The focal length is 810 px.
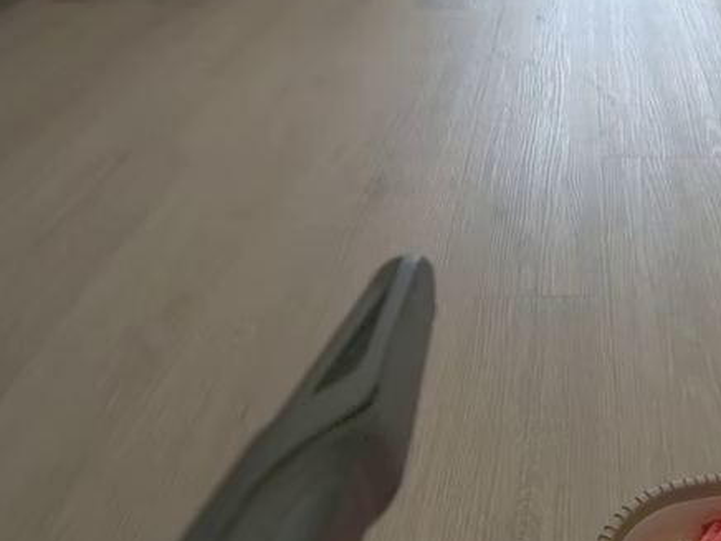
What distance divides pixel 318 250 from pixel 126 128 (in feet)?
1.632

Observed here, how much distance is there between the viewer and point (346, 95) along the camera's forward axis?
1.351 m

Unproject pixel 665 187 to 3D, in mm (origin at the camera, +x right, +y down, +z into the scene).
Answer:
(383, -103, 989)

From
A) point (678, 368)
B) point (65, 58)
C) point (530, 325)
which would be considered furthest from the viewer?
point (65, 58)

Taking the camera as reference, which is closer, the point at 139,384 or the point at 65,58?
the point at 139,384

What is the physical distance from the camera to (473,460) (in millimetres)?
698

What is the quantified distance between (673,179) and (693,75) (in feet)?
1.208

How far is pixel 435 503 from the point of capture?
674 millimetres

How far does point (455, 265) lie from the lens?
0.922 meters

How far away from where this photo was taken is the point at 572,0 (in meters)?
1.621

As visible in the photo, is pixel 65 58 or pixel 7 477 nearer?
pixel 7 477

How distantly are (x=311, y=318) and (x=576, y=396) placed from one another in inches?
11.65

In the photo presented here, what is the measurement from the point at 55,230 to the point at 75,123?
0.321 m

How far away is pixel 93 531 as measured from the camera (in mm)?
728

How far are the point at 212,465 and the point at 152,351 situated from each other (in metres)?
0.182

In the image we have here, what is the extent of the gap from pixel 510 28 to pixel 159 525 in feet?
3.685

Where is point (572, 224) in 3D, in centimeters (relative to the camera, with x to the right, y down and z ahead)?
(24.7, -5.3, 95.3)

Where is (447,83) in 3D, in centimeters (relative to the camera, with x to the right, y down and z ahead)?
(13.5, -30.8, 134.1)

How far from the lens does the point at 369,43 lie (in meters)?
1.533

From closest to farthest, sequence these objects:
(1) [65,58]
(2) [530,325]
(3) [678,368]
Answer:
(3) [678,368] → (2) [530,325] → (1) [65,58]

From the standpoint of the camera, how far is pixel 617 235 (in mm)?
920

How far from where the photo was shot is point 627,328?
31.08 inches

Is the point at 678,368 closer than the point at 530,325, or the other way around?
the point at 678,368
